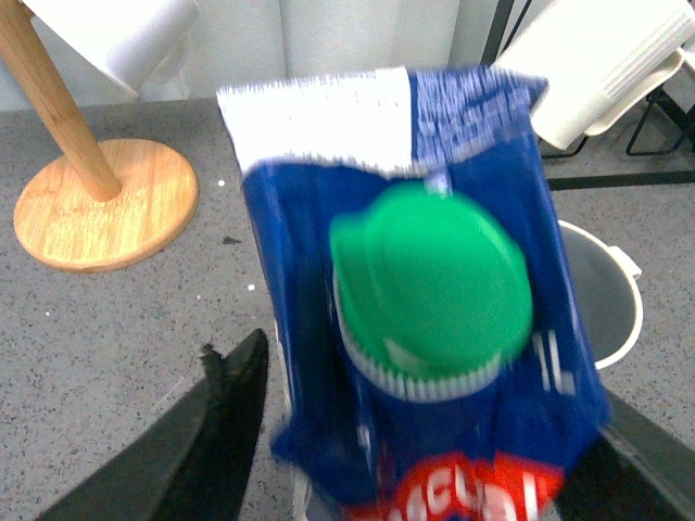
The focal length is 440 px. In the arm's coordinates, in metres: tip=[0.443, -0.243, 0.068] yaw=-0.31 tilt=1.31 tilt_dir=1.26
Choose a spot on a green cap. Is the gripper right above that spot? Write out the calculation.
Green cap: pixel (433, 284)
Spot straight below the gripper: (390, 345)
Error right in the image ≈ 0.001 m
Error up in the image ≈ -0.016 m (as if seen from straight overhead; perspective puts the point's pixel above the landing spot)
Image right, in the arm's axes = (cos(yaw), sin(yaw)) = (cos(-0.31), sin(-0.31)) = (0.952, -0.305)
Image up, in the arm's axes = (-sin(yaw), cos(yaw)) = (0.305, 0.952)
Move = error right × image right + error up × image up = 0.001 × (0.952, -0.305) + (-0.016) × (0.305, 0.952) = (-0.004, -0.016) m
Target = tip + move = (0.443, -0.243) + (-0.004, -0.016) = (0.439, -0.259) m
Length of the move = √((-0.004)² + (-0.016)²) = 0.016 m
Lined up (within 0.02 m)? 0.016 < 0.02, so yes
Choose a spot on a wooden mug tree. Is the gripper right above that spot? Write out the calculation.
Wooden mug tree: pixel (103, 200)
Spot straight below the gripper: (390, 345)
Error right in the image ≈ -0.188 m
Error up in the image ≈ 0.200 m
Image right, in the arm's axes = (cos(yaw), sin(yaw)) = (cos(-0.31), sin(-0.31)) = (0.952, -0.305)
Image up, in the arm's axes = (-sin(yaw), cos(yaw)) = (0.305, 0.952)
Move = error right × image right + error up × image up = -0.188 × (0.952, -0.305) + 0.200 × (0.305, 0.952) = (-0.118, 0.248) m
Target = tip + move = (0.443, -0.243) + (-0.118, 0.248) = (0.325, 0.005) m
Length of the move = √((-0.118)² + 0.248²) = 0.275 m
Lined up (within 0.02 m)? 0.275 ≥ 0.02, so no
